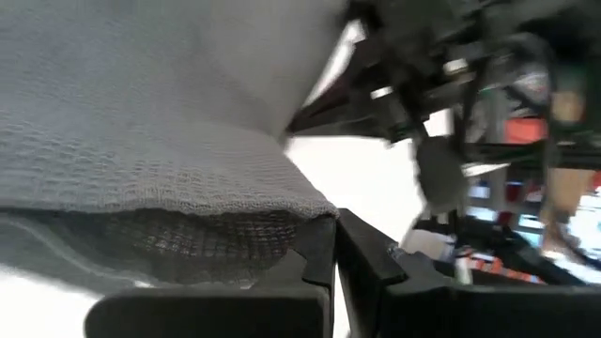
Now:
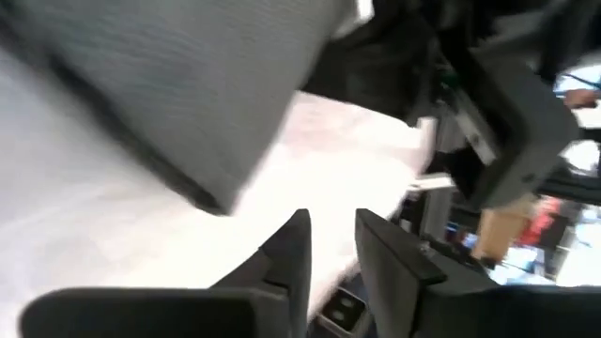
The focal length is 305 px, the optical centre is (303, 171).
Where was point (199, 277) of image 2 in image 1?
hidden
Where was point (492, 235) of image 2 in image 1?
[558, 187]
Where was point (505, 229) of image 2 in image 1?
[572, 179]
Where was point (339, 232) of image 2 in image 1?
hidden
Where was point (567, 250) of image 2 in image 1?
out of view
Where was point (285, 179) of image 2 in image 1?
hidden
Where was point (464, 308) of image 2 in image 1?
on the gripper
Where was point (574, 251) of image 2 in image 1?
out of view
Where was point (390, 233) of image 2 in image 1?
on the gripper
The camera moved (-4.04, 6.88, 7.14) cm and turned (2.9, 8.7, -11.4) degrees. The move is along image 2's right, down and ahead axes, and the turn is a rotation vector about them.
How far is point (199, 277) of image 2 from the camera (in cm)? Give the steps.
Same point in image 1: hidden, so can't triangulate
Depth ≈ 16.7 cm
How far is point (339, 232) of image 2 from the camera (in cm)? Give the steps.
Same point in image 1: hidden, so can't triangulate
Depth ≈ 31.1 cm
